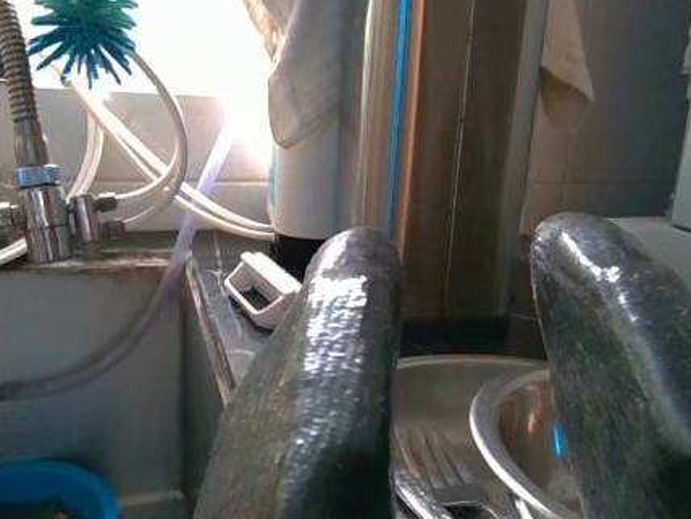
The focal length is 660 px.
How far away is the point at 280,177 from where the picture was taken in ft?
1.52

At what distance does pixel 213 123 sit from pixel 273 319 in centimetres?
24.0

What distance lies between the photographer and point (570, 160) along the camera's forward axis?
651 mm

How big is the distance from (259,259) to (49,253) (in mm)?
131

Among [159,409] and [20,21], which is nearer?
[20,21]

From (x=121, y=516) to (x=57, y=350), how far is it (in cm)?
14.7

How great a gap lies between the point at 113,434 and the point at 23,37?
326 millimetres

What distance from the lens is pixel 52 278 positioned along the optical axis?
0.49m

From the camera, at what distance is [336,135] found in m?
0.44

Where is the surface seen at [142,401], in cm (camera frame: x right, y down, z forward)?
(-16.6, 11.5, 53.6)

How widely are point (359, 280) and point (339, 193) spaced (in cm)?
36.4

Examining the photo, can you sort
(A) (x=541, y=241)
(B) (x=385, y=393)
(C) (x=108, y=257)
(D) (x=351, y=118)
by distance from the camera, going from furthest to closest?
(C) (x=108, y=257)
(D) (x=351, y=118)
(A) (x=541, y=241)
(B) (x=385, y=393)

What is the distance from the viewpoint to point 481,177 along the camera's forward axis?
0.38 m

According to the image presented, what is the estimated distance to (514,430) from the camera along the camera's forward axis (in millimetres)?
226

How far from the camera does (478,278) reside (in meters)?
0.39

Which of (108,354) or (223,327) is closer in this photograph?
(223,327)

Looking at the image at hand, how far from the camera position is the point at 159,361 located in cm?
53.0

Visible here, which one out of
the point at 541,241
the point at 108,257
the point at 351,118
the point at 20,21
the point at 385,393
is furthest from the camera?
the point at 108,257

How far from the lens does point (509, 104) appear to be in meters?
0.37

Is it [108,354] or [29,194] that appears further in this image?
[108,354]

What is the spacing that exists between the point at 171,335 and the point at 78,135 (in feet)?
0.59

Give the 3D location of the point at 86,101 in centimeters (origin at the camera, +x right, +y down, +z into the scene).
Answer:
(-18.4, -11.3, 45.3)

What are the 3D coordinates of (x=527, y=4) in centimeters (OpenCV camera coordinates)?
(10.4, -14.7, 35.8)
